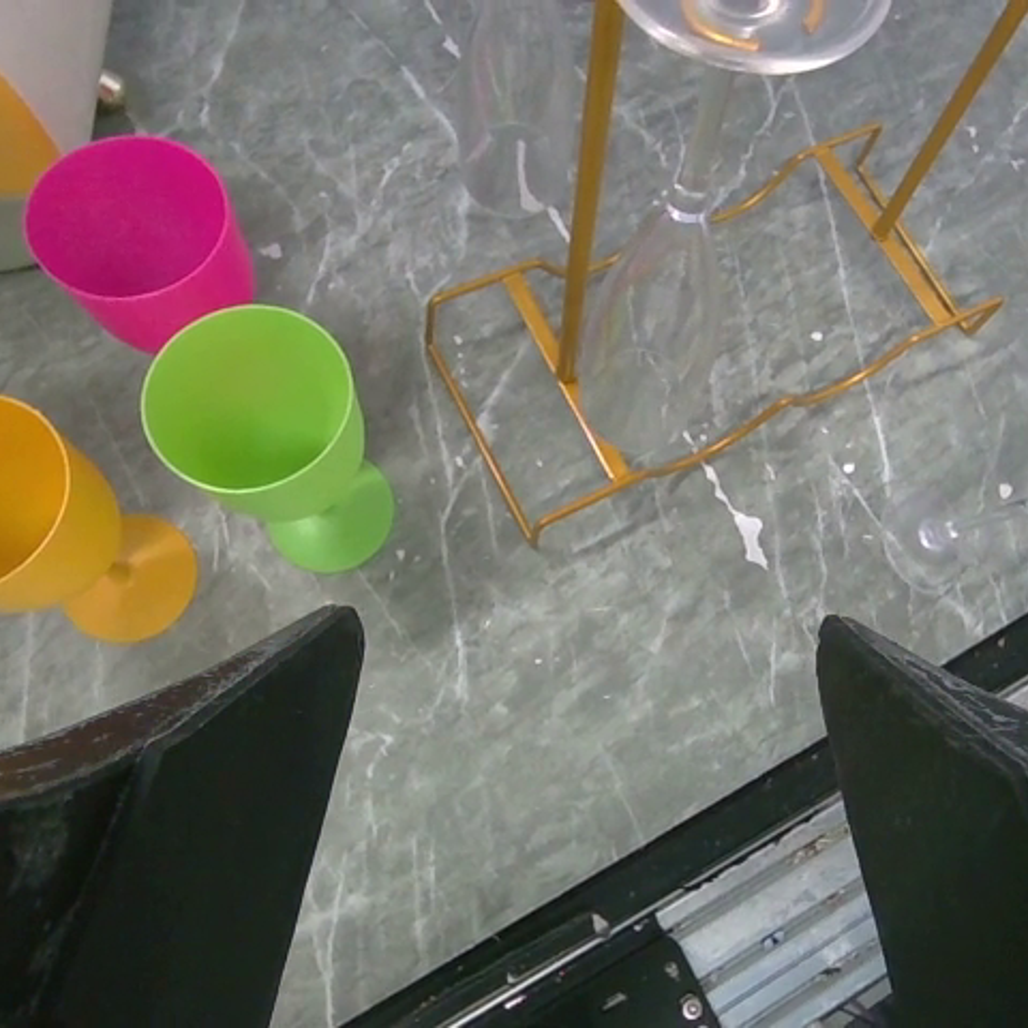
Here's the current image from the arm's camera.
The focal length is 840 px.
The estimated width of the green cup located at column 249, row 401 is 0.080 meters.
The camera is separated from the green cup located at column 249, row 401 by 0.395 meters.
